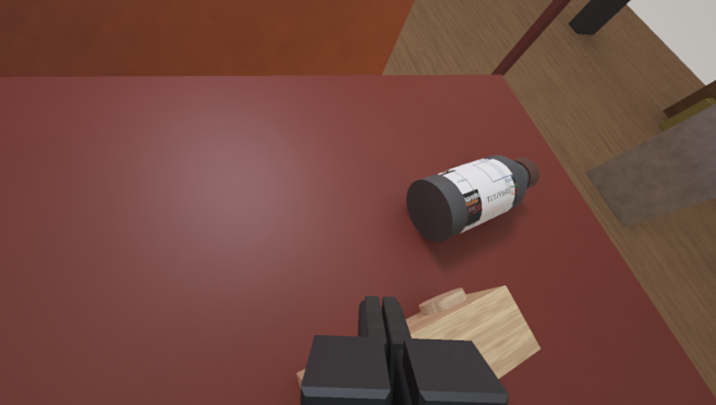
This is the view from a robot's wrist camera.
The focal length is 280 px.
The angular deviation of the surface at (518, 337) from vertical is 90°.
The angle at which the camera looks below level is 59°.
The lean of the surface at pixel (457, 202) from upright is 74°.
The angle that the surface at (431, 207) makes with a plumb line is 0°.
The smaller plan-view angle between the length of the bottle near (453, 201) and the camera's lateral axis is 26°.
